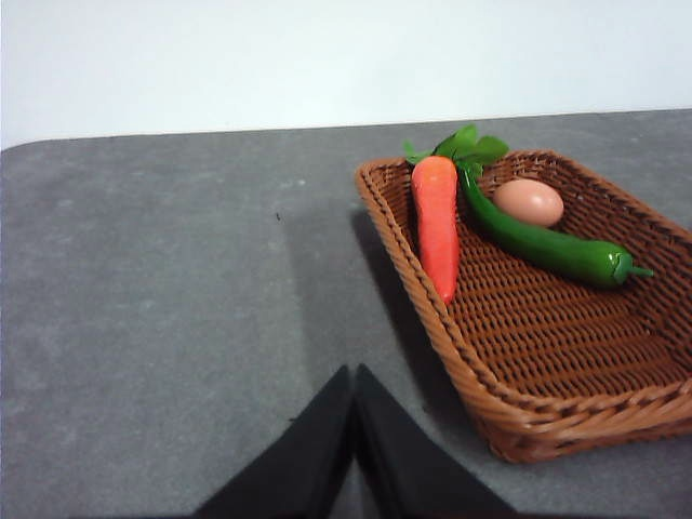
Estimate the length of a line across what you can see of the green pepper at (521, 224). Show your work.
Actual size: about 14.5 cm
Edges: (465, 194), (623, 281)
Size in the image = sqrt((623 - 465)^2 + (281 - 194)^2) = 180 px
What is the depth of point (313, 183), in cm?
56.4
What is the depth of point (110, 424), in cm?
27.5
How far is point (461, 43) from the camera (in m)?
0.716
